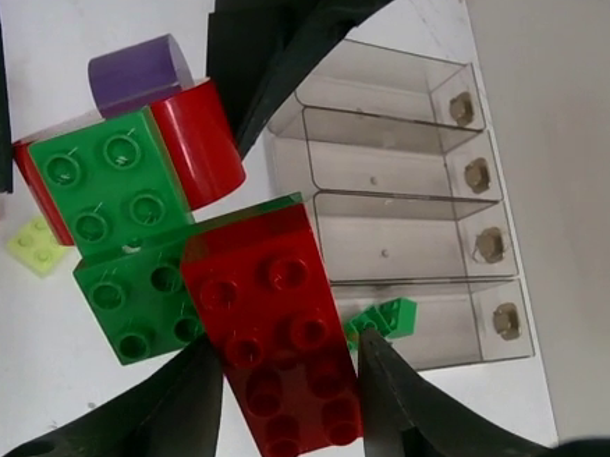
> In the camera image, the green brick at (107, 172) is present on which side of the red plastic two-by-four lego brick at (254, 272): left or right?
left
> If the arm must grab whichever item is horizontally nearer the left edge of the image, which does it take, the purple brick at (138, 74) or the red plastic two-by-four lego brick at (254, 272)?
the purple brick
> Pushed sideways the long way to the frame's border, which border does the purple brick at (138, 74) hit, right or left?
right
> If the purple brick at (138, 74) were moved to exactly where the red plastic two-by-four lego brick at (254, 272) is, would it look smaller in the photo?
no
